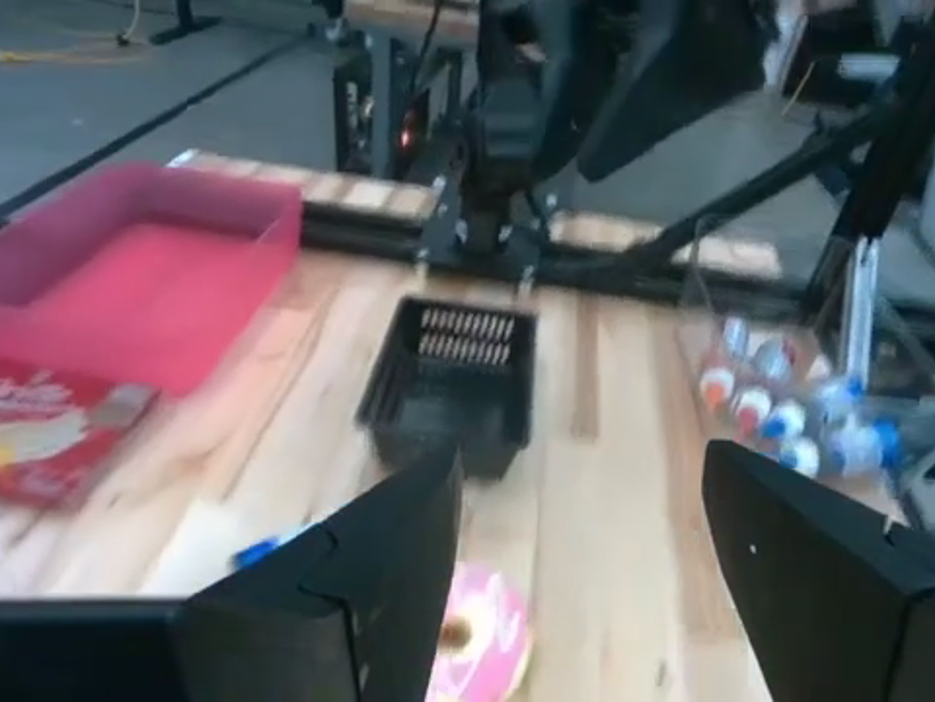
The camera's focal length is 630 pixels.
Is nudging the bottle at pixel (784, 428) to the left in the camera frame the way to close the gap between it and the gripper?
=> yes
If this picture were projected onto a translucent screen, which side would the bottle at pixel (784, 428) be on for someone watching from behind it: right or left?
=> left
